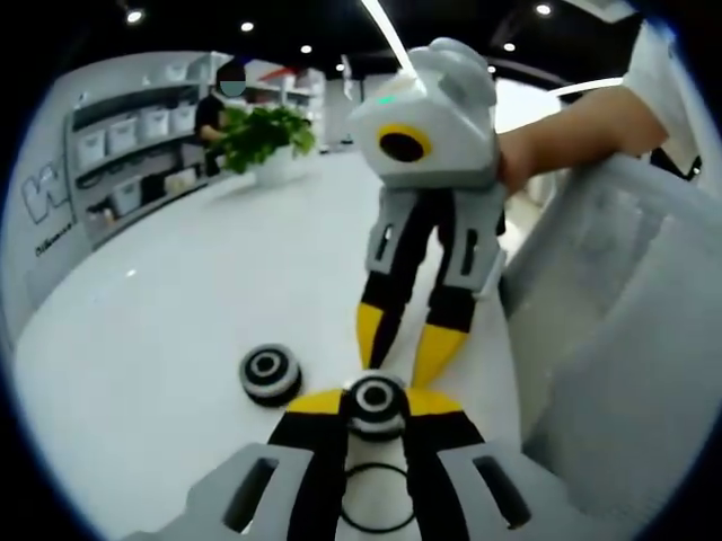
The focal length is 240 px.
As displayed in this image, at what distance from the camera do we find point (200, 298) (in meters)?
0.223

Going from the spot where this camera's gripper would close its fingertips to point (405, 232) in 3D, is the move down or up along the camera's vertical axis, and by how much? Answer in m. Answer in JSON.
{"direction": "up", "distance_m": 0.087}

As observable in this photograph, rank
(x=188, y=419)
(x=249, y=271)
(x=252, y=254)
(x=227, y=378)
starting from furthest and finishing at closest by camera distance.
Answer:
1. (x=252, y=254)
2. (x=249, y=271)
3. (x=227, y=378)
4. (x=188, y=419)

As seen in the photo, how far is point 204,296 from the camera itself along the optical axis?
0.739 ft

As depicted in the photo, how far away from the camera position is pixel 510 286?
229mm

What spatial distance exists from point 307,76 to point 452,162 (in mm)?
4548

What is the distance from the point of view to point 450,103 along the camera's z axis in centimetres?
8.0

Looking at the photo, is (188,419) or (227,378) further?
(227,378)

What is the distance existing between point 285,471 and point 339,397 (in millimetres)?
52

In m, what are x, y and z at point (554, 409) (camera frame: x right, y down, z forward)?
(0.141, 0.100, 0.121)

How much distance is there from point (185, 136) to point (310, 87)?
254.0 centimetres

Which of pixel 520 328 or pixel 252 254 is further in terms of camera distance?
pixel 252 254

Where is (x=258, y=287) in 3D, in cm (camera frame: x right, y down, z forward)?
(-11.8, 1.1, 23.9)

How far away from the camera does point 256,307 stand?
212mm

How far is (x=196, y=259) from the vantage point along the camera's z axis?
30.1 cm

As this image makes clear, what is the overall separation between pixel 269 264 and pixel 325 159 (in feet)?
4.169

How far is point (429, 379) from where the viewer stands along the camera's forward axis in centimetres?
12.2

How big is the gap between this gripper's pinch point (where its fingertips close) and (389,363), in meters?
0.048

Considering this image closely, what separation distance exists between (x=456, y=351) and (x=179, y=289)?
1.027ft

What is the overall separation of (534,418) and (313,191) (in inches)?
25.00

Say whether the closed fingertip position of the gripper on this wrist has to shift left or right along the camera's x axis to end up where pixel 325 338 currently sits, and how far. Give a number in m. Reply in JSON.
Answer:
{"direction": "left", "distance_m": 0.037}

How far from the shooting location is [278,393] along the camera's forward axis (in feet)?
0.405

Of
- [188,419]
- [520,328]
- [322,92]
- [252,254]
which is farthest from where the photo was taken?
[322,92]

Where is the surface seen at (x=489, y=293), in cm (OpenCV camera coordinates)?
(6.3, 0.8, 11.5)

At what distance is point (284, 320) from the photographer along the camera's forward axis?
0.648ft

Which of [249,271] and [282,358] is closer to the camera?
[282,358]

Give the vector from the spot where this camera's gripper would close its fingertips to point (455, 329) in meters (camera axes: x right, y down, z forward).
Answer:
(0.041, -0.032, 0.002)
